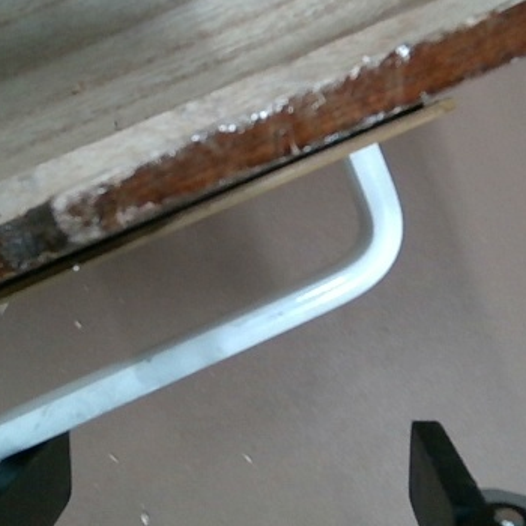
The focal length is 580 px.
[INFO] fingertip distance (the handle near (368, 269)): 66 mm.
